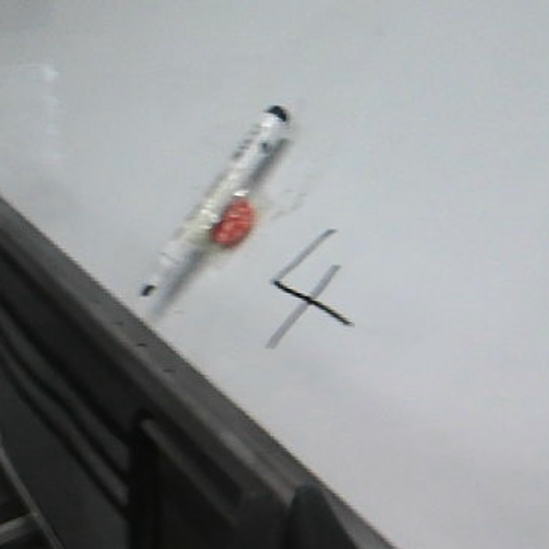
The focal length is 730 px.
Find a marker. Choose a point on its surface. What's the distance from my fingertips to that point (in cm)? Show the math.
Where the fingertips would meet: pixel (292, 545), depth: about 11.7 cm
Marker: pixel (260, 143), depth: about 43.6 cm
Ahead = object depth - fingertip depth = 43.6 - 11.7 = 31.9 cm
Right of the fingertips: about -1.7 cm
Down from the fingertips: about -15.1 cm
Total distance = sqrt(ahead^2 + right^2 + down^2) = sqrt(31.9^2 + (-1.7)^2 + (-15.1)^2) = 35.3 cm
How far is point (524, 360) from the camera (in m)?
0.295
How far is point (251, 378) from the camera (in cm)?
36.6
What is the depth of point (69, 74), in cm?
61.8
